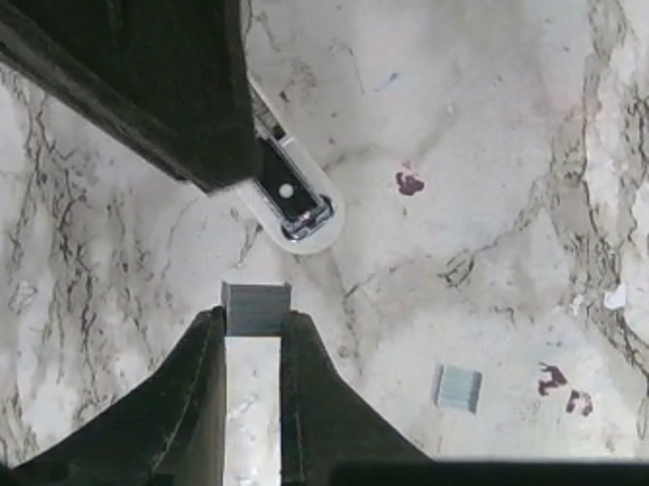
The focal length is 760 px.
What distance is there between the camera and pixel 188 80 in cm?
13.5

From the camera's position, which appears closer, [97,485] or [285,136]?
[97,485]

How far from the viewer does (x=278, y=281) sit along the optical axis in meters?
0.260

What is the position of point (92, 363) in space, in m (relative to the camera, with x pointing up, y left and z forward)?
(-0.042, 0.081, 0.262)

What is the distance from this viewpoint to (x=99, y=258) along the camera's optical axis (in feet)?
0.870

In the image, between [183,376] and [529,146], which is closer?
[183,376]

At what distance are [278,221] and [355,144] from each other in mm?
39

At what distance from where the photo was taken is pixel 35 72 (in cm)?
13.3

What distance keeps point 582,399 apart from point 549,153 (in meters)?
0.081

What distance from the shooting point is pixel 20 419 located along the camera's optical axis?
263 mm

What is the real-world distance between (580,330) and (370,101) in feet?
0.338

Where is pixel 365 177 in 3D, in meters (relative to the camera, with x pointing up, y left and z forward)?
(0.023, -0.014, 0.260)

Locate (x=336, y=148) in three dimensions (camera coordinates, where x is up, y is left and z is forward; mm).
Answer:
(33, -4, 262)

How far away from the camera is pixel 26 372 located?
264 millimetres

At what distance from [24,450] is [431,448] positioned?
14.1 cm

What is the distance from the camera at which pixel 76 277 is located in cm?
26.5

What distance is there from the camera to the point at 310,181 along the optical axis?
26.0cm

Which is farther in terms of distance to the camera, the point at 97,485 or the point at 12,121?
the point at 12,121

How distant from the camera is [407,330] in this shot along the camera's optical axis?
25.5 cm

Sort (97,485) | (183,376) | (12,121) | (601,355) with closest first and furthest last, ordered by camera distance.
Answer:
(97,485), (183,376), (601,355), (12,121)

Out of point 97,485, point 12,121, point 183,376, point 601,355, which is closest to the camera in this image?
point 97,485

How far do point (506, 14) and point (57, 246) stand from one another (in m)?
0.177

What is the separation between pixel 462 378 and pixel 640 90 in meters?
0.113
